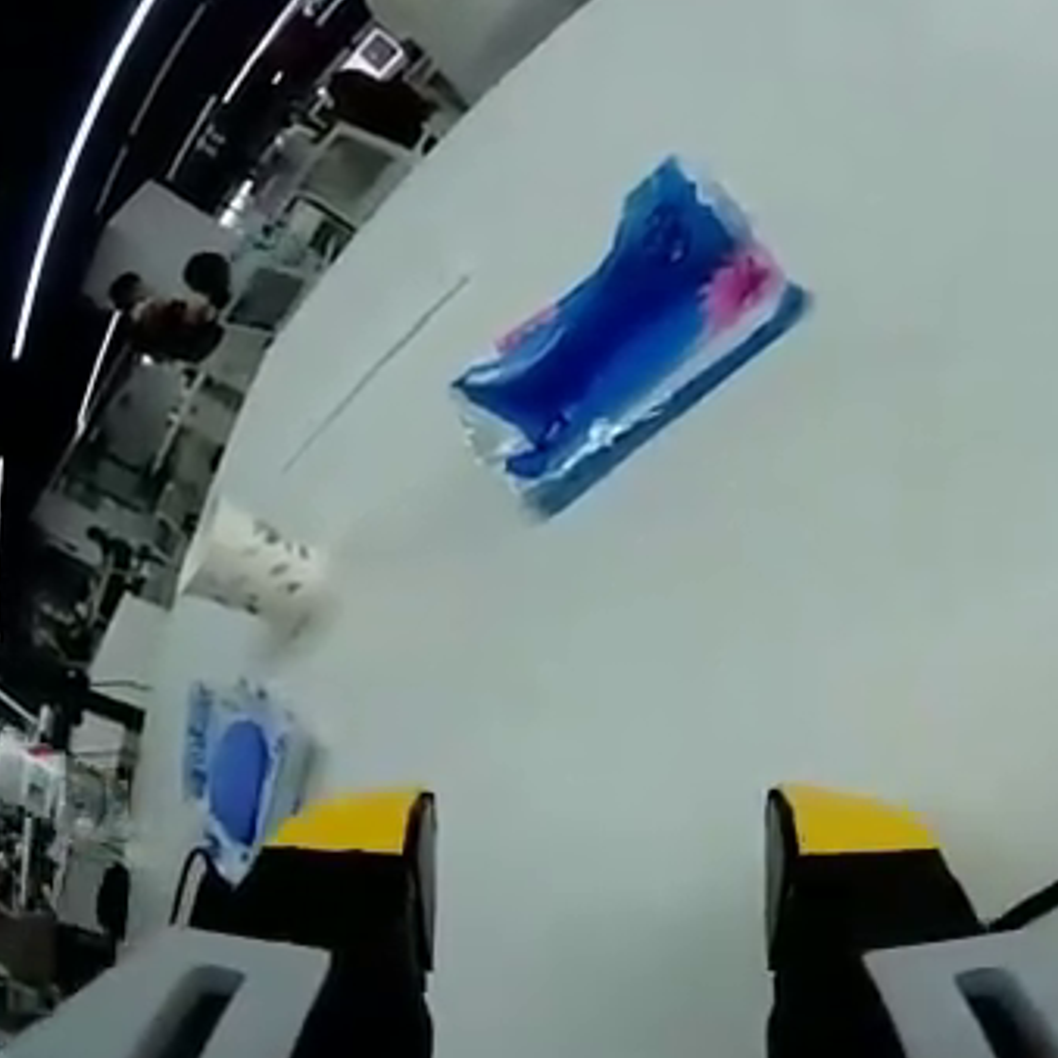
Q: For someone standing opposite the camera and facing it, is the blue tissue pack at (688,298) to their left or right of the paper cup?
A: left
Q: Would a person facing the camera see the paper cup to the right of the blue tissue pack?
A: yes
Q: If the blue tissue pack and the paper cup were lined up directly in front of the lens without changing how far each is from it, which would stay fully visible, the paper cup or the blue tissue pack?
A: the blue tissue pack
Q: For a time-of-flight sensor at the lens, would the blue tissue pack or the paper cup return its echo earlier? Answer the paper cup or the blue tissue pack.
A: the blue tissue pack
